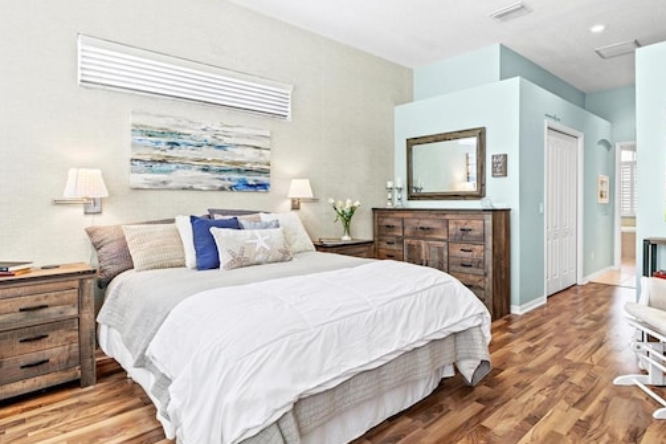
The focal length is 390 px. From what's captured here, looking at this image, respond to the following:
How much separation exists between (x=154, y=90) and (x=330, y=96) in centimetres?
190

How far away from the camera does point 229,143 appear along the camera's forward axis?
374 cm

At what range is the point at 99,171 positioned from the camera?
2.98 m

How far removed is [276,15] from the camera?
394cm

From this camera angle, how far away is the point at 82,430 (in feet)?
7.34

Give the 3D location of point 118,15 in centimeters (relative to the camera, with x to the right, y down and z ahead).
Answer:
(-167, -163, 314)

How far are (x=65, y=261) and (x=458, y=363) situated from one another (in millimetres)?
2853

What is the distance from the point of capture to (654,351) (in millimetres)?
2317

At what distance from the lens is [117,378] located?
112 inches

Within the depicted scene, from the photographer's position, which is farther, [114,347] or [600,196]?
[600,196]

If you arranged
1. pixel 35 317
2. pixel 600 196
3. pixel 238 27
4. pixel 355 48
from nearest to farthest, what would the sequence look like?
pixel 35 317, pixel 238 27, pixel 355 48, pixel 600 196

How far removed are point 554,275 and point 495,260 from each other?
1544 millimetres

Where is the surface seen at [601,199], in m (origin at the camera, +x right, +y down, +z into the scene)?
(4.25, -0.35, 5.82)

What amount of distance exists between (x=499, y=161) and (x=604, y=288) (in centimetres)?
262

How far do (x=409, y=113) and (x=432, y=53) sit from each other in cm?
80

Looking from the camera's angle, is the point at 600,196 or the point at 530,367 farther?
the point at 600,196

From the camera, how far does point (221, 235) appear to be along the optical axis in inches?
112

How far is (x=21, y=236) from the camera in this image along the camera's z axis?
2862mm

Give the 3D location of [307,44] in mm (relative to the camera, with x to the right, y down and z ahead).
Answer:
(-265, -1973, 4275)

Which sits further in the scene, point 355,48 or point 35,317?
point 355,48

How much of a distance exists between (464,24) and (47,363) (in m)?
4.55

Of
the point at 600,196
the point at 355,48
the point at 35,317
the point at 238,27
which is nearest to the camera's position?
the point at 35,317

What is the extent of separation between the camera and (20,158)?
283cm
